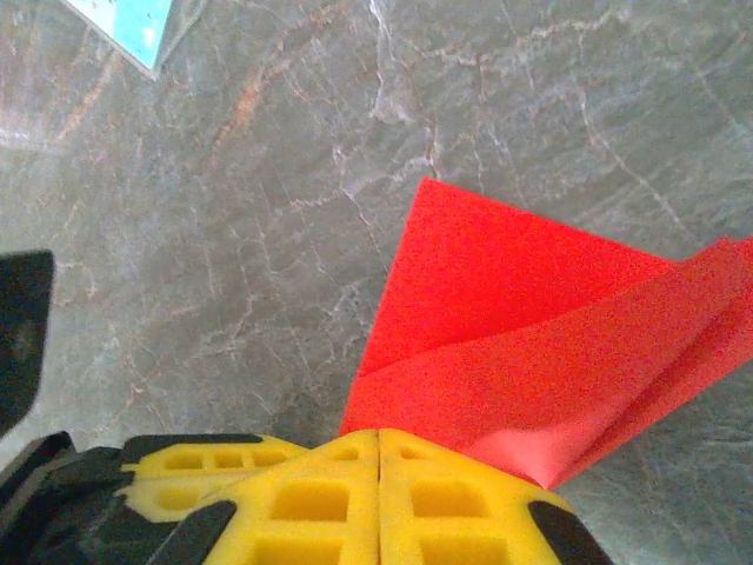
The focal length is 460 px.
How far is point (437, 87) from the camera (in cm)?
12.1
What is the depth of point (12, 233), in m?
0.339
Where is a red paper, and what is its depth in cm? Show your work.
Position in the image: (532, 341)
Edge pixels: (377, 312), (720, 377)
Apparent size = sqrt((720 - 377)**2 + (377 - 312)**2) = 349 px
Physical size ~ 7.9 cm
Distance = focal length * physical size / apparent size = 460 * 7.9 / 349 = 10.4 cm
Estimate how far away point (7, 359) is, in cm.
10.5
